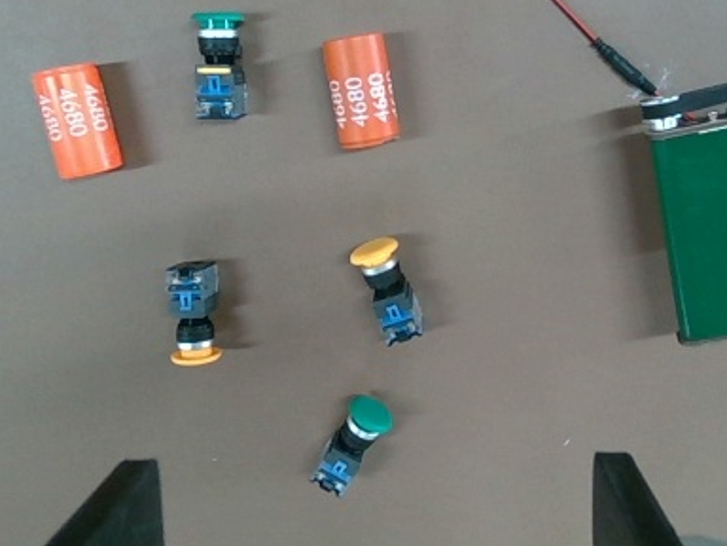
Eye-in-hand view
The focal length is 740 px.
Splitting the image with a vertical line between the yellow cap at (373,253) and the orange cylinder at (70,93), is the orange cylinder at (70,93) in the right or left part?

Left

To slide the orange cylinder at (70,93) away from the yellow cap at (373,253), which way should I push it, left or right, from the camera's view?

Left

